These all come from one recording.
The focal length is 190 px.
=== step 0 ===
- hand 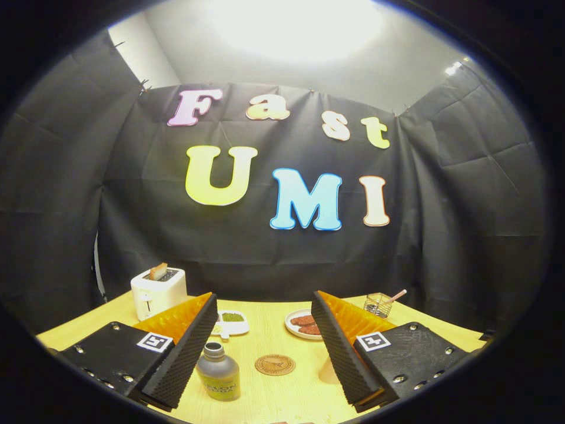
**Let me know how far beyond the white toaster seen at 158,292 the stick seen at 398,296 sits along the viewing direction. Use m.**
Looks like 0.104 meters.

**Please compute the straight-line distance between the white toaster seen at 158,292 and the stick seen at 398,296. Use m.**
They're about 0.666 meters apart.

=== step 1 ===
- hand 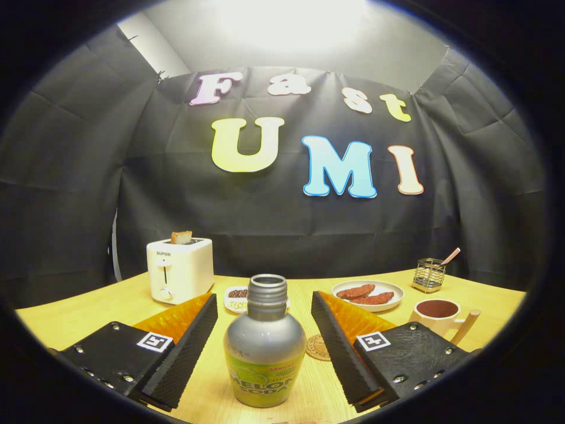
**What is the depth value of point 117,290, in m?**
Maybe 0.320 meters.

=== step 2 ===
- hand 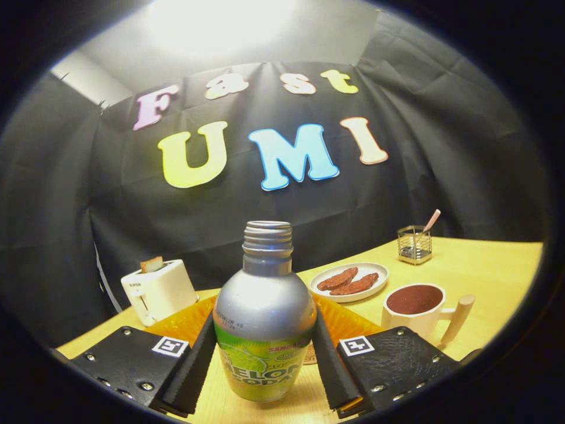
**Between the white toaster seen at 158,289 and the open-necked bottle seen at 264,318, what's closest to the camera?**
The open-necked bottle is closest.

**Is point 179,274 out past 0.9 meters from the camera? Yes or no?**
No.

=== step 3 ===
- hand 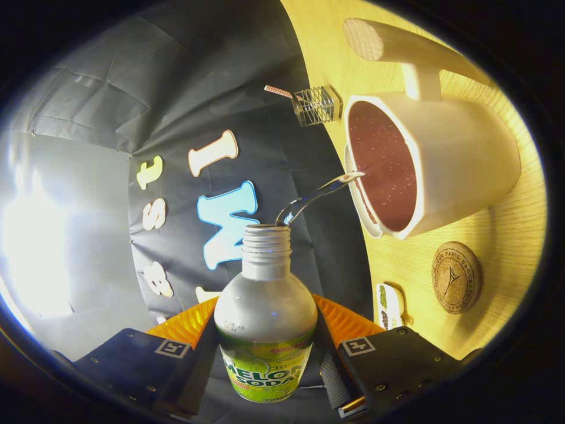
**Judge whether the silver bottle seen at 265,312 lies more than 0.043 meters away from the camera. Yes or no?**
Yes.

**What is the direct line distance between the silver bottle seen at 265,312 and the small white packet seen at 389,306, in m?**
Estimated: 0.306 meters.

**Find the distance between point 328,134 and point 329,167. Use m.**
Roughly 0.159 meters.

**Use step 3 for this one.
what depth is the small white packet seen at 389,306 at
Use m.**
It's roughly 0.269 meters from the lens.

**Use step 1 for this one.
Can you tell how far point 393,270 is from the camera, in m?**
0.707 meters, roughly.

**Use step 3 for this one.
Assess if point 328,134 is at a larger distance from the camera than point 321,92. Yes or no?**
Yes.

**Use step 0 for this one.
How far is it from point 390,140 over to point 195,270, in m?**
I get 1.387 meters.

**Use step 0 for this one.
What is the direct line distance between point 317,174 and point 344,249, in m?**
About 0.410 meters apart.

